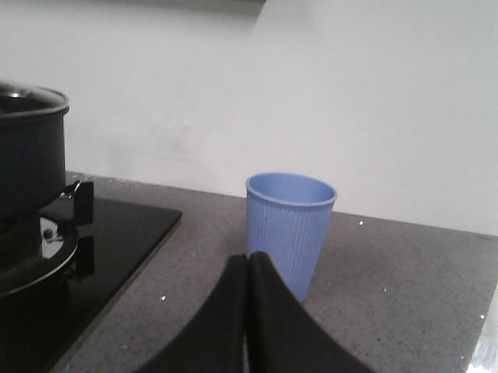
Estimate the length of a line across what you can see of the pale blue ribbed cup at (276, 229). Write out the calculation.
True span ~ 6.8 cm
Opposite edges: (247, 221), (322, 244)
Span in the image = sqrt((322 - 247)**2 + (244 - 221)**2) = 78 px
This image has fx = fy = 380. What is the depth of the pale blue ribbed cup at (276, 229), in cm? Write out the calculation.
Depth = focal length * true span / span in the image = 380 * 6.8 / 78 = 33.1 cm
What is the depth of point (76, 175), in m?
0.62
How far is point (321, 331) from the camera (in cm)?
7.3
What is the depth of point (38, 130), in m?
0.32
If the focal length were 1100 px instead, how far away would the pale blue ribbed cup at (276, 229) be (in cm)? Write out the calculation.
Depth = focal length * true span / span in the image = 1100 * 6.8 / 78 = 95.9 cm
